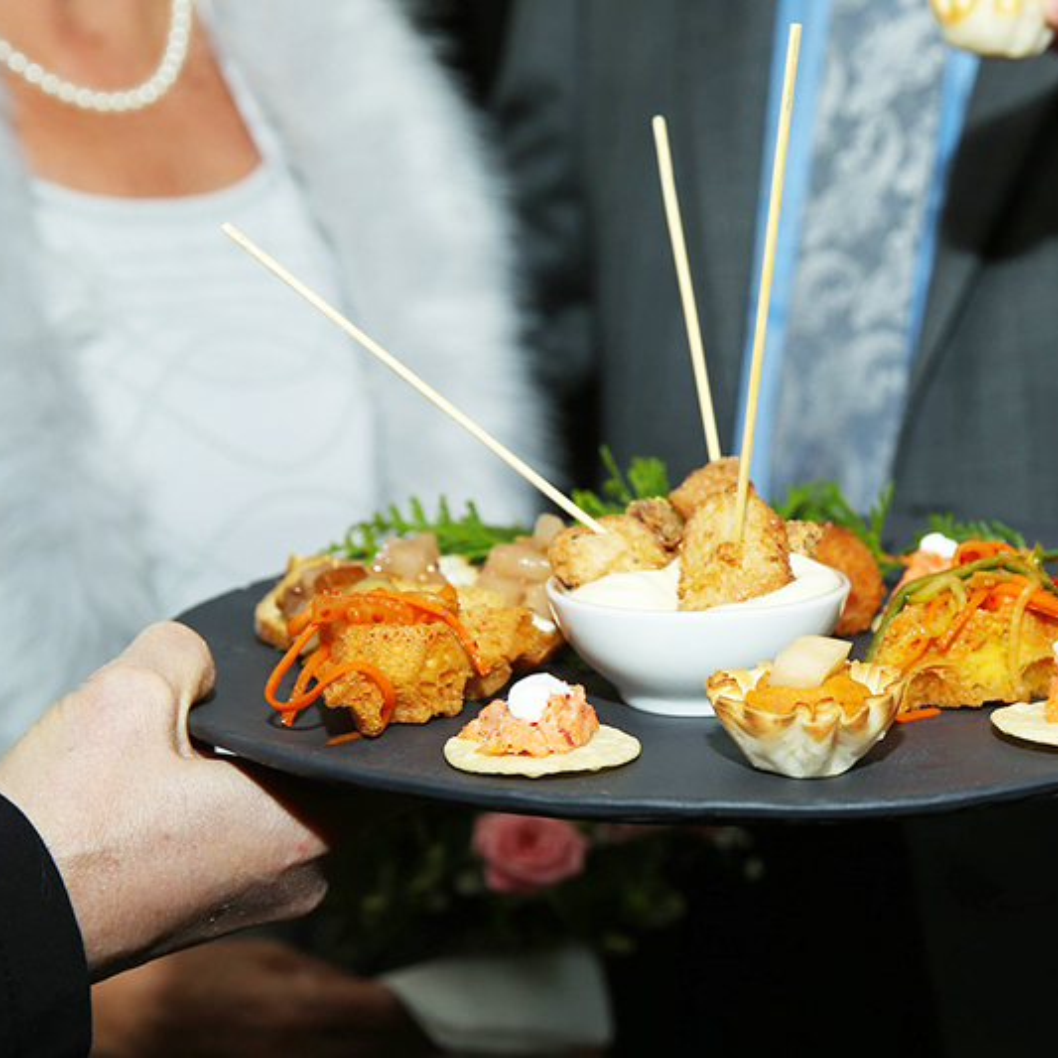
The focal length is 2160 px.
length (the white bowl of dip): 7.8 cm
